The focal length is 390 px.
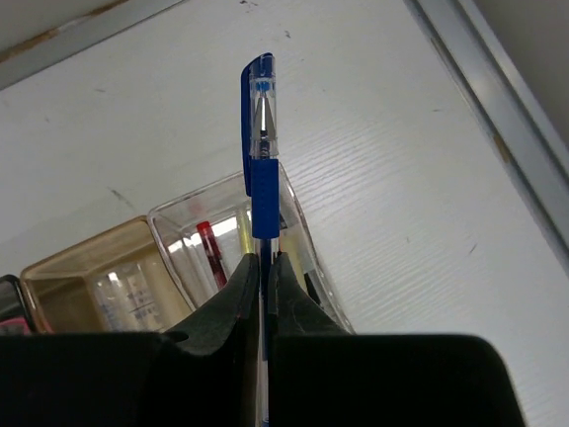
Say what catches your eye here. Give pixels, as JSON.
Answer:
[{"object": "blue pen", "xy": [261, 120]}, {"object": "clear tray", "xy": [305, 238]}]

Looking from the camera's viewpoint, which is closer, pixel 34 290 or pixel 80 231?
pixel 34 290

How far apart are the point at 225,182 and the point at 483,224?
0.611 ft

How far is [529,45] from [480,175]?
11.2 centimetres

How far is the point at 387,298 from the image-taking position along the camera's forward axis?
0.274m

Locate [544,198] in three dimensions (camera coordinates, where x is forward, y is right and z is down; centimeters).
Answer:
(28.5, 19.1, -1.1)

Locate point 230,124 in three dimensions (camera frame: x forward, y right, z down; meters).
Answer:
(0.291, -0.040, -0.067)

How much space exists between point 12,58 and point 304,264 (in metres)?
0.284

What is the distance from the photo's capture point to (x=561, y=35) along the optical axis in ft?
0.887

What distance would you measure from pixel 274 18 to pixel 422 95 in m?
0.129

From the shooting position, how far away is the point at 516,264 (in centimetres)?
27.6

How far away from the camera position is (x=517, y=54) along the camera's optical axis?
1.012ft

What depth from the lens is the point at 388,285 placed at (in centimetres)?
27.5

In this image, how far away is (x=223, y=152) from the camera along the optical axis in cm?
28.8

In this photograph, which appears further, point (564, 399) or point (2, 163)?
point (2, 163)

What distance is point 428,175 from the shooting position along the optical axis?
0.285 metres

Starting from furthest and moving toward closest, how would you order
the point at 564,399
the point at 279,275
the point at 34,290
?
the point at 564,399 > the point at 34,290 > the point at 279,275

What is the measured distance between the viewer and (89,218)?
0.284m
